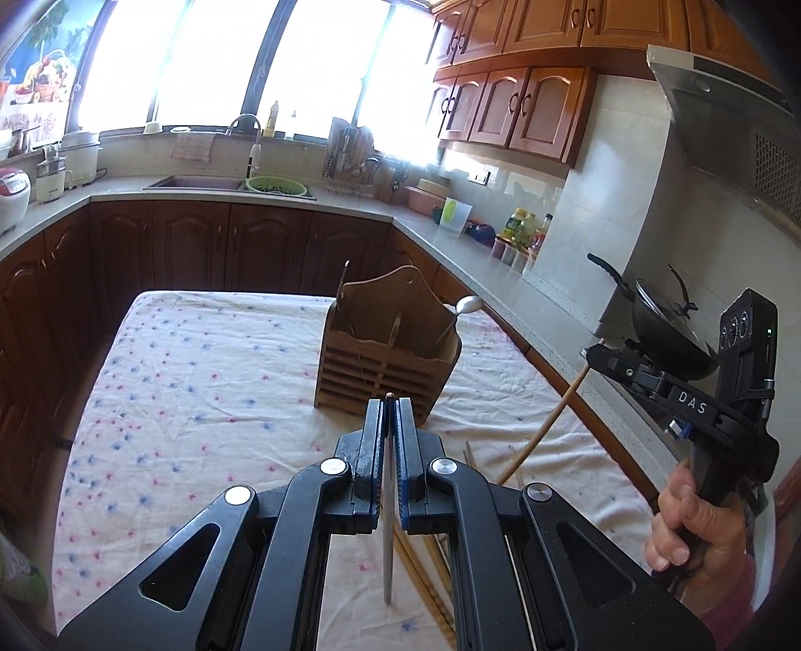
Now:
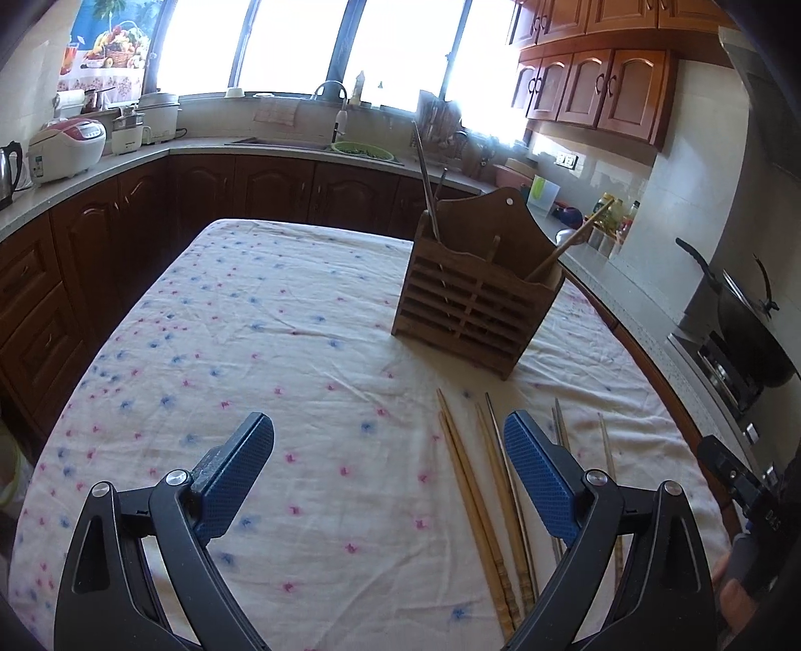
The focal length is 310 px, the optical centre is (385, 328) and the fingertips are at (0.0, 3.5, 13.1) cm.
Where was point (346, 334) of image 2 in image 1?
[275, 415]
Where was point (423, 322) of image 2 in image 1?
[341, 396]
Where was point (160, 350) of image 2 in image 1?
[124, 451]
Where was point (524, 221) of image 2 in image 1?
[424, 296]
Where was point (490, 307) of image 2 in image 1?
[396, 381]
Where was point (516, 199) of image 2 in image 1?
[415, 277]
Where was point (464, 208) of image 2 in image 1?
[367, 289]
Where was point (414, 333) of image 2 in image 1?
[334, 405]
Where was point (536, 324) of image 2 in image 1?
[439, 389]
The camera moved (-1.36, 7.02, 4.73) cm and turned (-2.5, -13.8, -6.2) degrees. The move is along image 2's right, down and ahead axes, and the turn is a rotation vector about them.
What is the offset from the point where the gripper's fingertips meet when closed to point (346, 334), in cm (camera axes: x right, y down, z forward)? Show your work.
Match in image 1: (275, 415)
Lens distortion: too large to triangulate
Depth ≈ 32.0 cm
Right of the camera = (x − centre x) × depth / focal length = (346 − 385) × 32.0 / 310 = -4.0 cm
Down from the camera = (y − centre y) × depth / focal length = (334 − 328) × 32.0 / 310 = 0.6 cm
Offset = (right, down, depth) − fingertips = (-4.0, 0.6, 32.0) − (0.0, 3.5, 13.1) = (-4.0, -2.9, 18.9) cm
Between the fingers? no
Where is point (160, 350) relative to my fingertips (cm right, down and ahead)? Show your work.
Match in image 1: (124, 451)
Lens distortion: too large to triangulate
Depth ≈ 23.5 cm
Right of the camera ≈ -21.1 cm
Down from the camera ≈ 2.0 cm
Offset = (right, down, depth) − fingertips = (-21.1, 2.0, 23.5) − (0.0, 3.5, 13.1) = (-21.1, -1.5, 10.4) cm
Between the fingers? no
